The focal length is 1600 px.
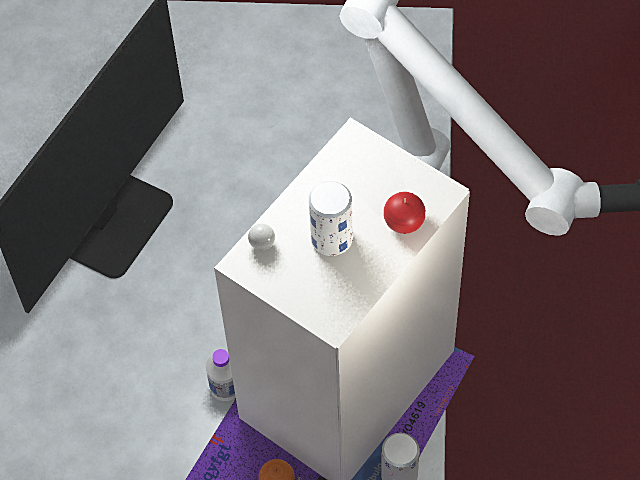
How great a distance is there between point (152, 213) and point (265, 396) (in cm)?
57.7

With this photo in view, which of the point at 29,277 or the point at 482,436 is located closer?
the point at 29,277

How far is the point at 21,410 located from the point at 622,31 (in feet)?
7.539

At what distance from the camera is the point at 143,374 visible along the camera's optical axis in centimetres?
302.7

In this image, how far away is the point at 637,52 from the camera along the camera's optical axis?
4.515 m

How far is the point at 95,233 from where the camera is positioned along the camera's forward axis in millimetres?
3179

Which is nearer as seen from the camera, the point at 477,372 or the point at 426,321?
the point at 426,321

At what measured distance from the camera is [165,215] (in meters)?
3.202

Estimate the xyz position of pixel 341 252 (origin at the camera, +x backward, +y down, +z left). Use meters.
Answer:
(-2.492, 0.019, -0.033)

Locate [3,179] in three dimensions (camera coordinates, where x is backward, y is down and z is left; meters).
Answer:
(-3.263, -0.123, 0.645)

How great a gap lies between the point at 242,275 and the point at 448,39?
3.676ft

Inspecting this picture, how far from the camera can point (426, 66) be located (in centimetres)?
271.1

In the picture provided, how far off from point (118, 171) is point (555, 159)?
5.268 ft

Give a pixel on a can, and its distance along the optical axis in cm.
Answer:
[400, 457], 279.4 cm

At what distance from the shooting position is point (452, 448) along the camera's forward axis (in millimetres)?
3911

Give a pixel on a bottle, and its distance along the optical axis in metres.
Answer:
(220, 376), 2.915 metres

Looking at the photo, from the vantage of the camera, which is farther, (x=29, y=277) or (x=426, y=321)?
(x=29, y=277)

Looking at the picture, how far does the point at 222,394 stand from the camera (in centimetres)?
296.8

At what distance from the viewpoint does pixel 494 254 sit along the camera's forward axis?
4189mm
